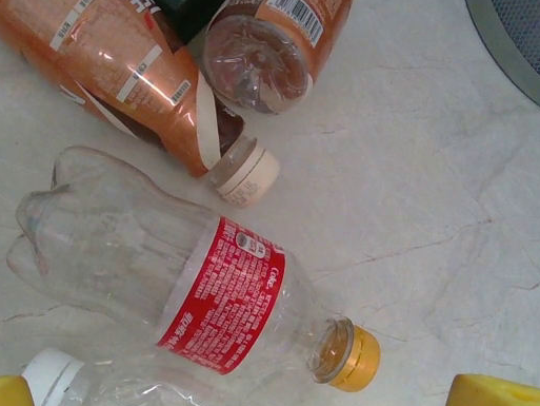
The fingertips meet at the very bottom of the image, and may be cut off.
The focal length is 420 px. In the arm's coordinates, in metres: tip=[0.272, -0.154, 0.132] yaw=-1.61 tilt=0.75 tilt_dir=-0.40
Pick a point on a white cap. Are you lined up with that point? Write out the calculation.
White cap: at (53, 388)
Spot straight below the gripper: (178, 374)
Offset right in the image ≈ -0.047 m
Offset up in the image ≈ -0.005 m
Image right, in the arm's axes = (cos(yaw), sin(yaw)) = (cos(-1.61), sin(-1.61)) = (-0.039, -0.999)
Image up, in the arm's axes = (-sin(yaw), cos(yaw)) = (0.999, -0.039)
Move = offset right × image right + offset up × image up = -0.047 × (-0.039, -0.999) + (-0.005) × (0.999, -0.039) = (-0.003, 0.047) m
Goal = tip + move = (0.272, -0.154) + (-0.003, 0.047) = (0.269, -0.107) m
Distance to move = √((-0.003)² + 0.047²) = 0.047 m
Lined up (within 0.02 m)? 0.047 ≥ 0.02, so no
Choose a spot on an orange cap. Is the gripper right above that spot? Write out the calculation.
Orange cap: at (361, 360)
Spot straight below the gripper: (178, 374)
Offset right in the image ≈ 0.078 m
Offset up in the image ≈ 0.004 m
Image right, in the arm's axes = (cos(yaw), sin(yaw)) = (cos(-1.61), sin(-1.61)) = (-0.039, -0.999)
Image up, in the arm's axes = (-sin(yaw), cos(yaw)) = (0.999, -0.039)
Move = offset right × image right + offset up × image up = 0.078 × (-0.039, -0.999) + 0.004 × (0.999, -0.039) = (0.001, -0.078) m
Goal = tip + move = (0.272, -0.154) + (0.001, -0.078) = (0.273, -0.232) m
Distance to move = √(0.001² + (-0.078)²) = 0.078 m
Lined up (within 0.02 m)? 0.078 ≥ 0.02, so no
